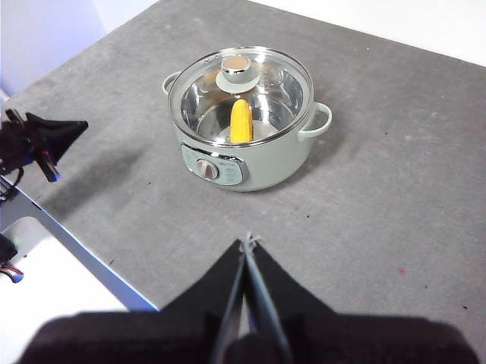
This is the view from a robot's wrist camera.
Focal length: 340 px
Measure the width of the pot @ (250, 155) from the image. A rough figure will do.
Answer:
About 23 cm, judging by the image.
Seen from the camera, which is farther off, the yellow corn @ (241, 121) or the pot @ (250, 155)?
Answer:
The yellow corn, by depth.
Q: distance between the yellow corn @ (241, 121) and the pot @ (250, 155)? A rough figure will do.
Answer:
Just about 12 cm.
